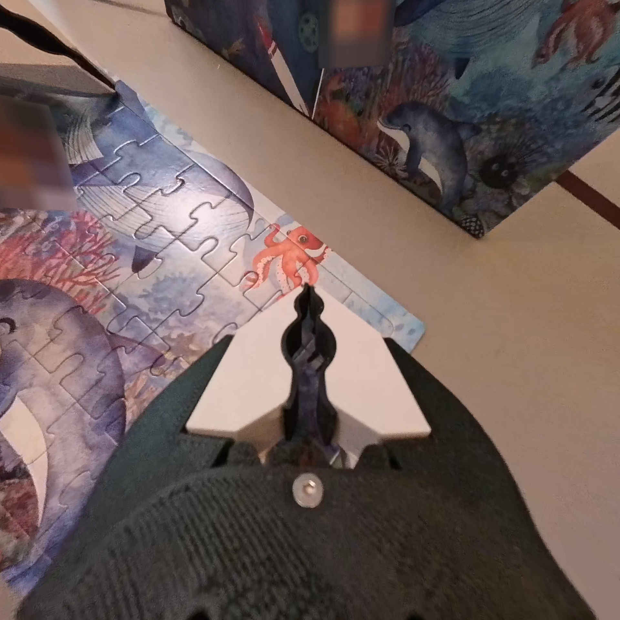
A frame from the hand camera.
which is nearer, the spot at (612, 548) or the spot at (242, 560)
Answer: spot at (242, 560)
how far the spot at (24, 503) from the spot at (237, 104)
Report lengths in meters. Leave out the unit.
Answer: 0.263
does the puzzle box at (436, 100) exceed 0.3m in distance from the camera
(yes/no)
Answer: No
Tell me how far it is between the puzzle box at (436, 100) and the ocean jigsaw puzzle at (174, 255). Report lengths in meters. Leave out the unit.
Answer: 0.174
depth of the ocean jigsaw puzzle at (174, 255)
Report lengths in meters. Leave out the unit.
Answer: 0.156
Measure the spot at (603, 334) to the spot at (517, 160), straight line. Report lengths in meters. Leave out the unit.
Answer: 0.131
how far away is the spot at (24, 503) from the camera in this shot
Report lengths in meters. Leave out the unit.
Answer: 0.116
